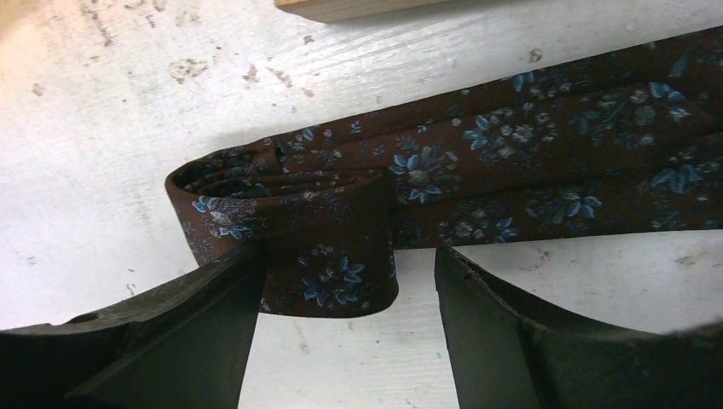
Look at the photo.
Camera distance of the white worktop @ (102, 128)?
0.21 m
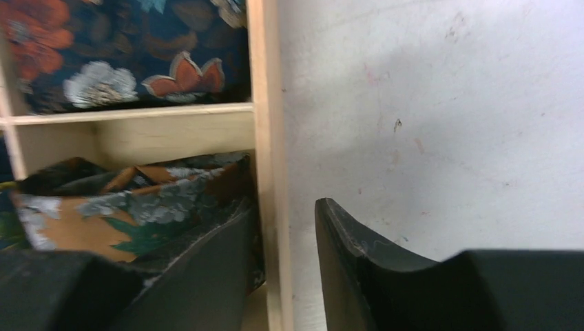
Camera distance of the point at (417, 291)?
0.04 m
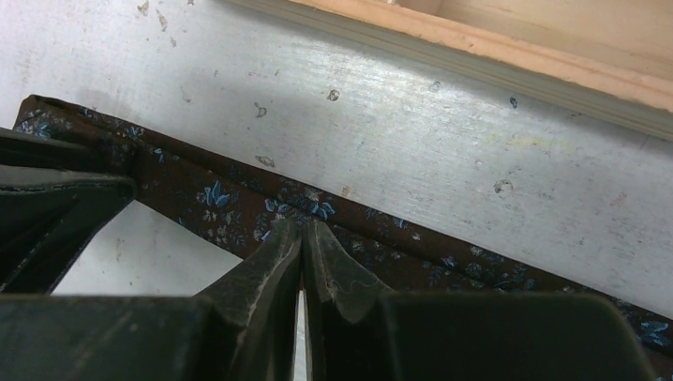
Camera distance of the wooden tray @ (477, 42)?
0.11 m
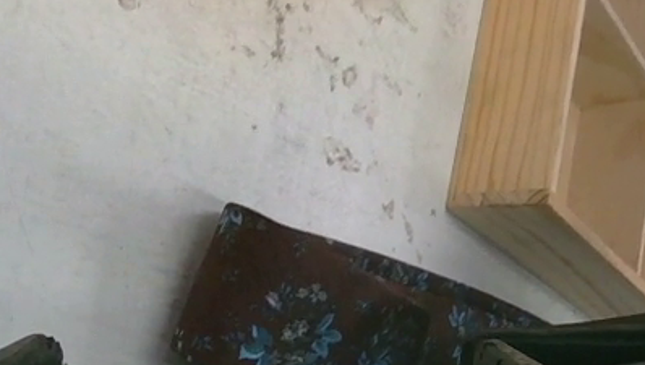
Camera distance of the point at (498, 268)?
0.36 m
